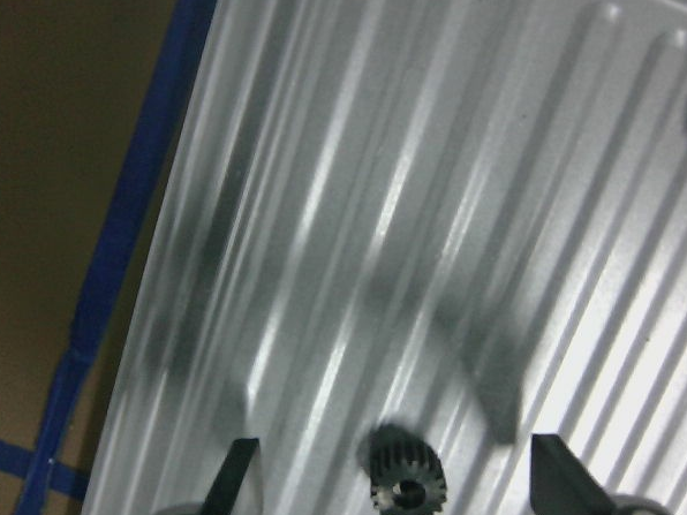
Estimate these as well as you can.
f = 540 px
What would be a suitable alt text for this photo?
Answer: A small dark toothed part sits near gripper fingers on a ridged, silvery metal surface.
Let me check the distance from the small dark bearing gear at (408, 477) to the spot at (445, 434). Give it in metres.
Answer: About 0.017 m
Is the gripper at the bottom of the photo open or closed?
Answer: Open
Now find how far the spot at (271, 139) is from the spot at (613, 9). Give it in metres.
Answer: About 0.093 m
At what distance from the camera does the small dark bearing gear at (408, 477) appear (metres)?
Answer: About 0.147 m
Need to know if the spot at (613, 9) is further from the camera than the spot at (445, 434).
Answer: No
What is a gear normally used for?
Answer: A gear is used to pass turning motion from one part of a machine to another.
